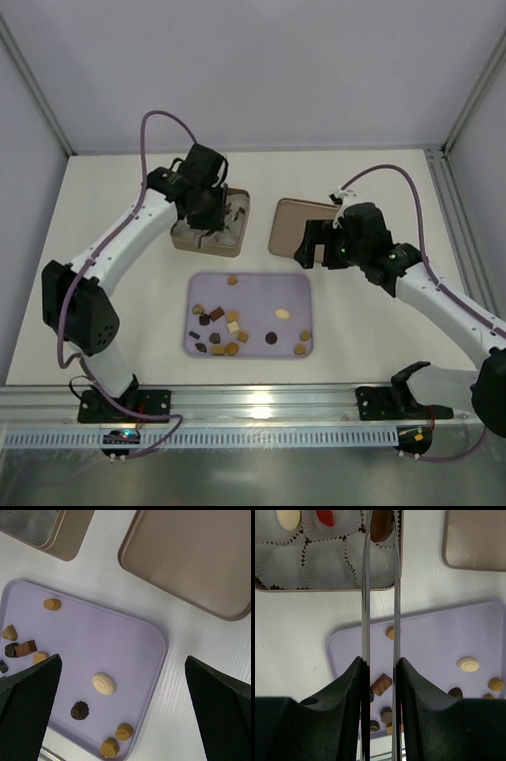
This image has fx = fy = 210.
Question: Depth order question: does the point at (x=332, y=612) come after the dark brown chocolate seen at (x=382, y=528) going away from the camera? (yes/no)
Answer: Yes

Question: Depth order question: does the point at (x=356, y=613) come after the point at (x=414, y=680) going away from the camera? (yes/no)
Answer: Yes

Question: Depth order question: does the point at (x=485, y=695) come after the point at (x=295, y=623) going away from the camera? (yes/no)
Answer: Yes

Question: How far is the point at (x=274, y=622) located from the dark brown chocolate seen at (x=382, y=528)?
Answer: 21.8 centimeters

